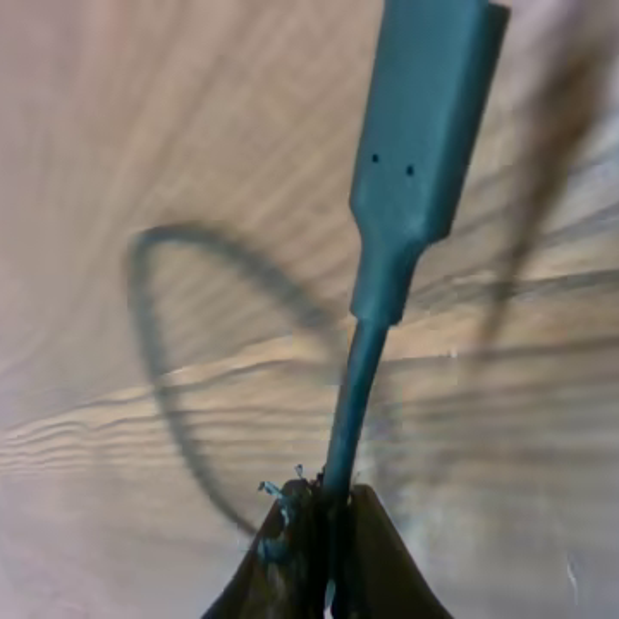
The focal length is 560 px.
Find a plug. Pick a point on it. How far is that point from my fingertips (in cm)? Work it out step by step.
Where the fingertips would meet: pixel (341, 511), depth ≈ 9.5 cm
Plug: pixel (441, 36), depth ≈ 6.8 cm
Ahead = object depth - fingertip depth = 6.8 - 9.5 = -2.7 cm
Right of the fingertips ≈ 1.2 cm
Down from the fingertips ≈ -6.8 cm
Straight-line distance = √(ahead² + right² + down²) = √((-2.7)² + 1.2² + (-6.8)²) = 7.4 cm
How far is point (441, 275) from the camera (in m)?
0.117
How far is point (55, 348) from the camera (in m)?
0.295
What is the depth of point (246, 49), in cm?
13.4
